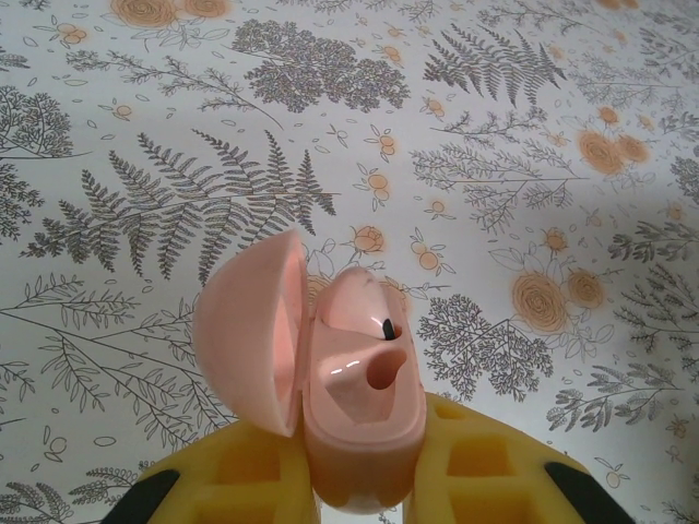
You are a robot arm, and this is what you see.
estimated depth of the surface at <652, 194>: 35.3 centimetres
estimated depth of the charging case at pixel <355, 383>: 7.6 centimetres
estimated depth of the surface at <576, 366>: 25.7 centimetres
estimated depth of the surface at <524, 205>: 30.5 centimetres
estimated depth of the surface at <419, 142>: 30.3 centimetres
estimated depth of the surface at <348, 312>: 8.3 centimetres
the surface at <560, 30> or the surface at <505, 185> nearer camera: the surface at <505, 185>
